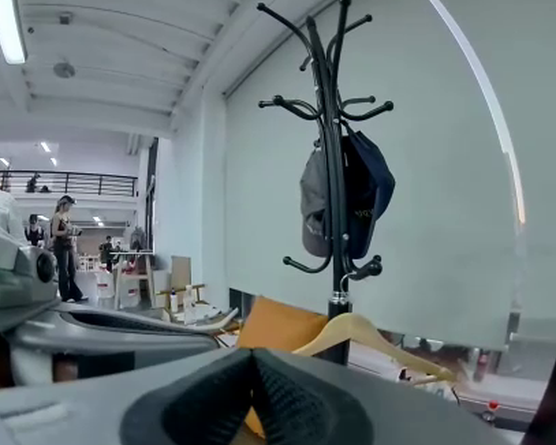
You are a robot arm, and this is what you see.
Q1. Who's closer to the camera, the spot at pixel (x=237, y=85) or the stand located at (x=331, y=103)?
A1. the stand located at (x=331, y=103)

Q2. Estimate how far from the lens the spot at pixel (x=175, y=285) is. A rough figure will do.
A2. 2.1 metres

Q3. Compare the spot at pixel (x=221, y=275) with the spot at pixel (x=164, y=225): which one is closer to the camera?
A3. the spot at pixel (x=221, y=275)

Q4. What's the camera depth reading for the spot at pixel (x=123, y=294)? A rough figure will do.
A4. 2.1 metres

Q5. Between the spot at pixel (x=178, y=157) and the spot at pixel (x=252, y=217), which is nearer the lens?
A5. the spot at pixel (x=252, y=217)

Q6. Any idea how far the spot at pixel (x=252, y=217) is from the stand located at (x=331, y=103)? A rough figure will do.
A6. 1.1 metres

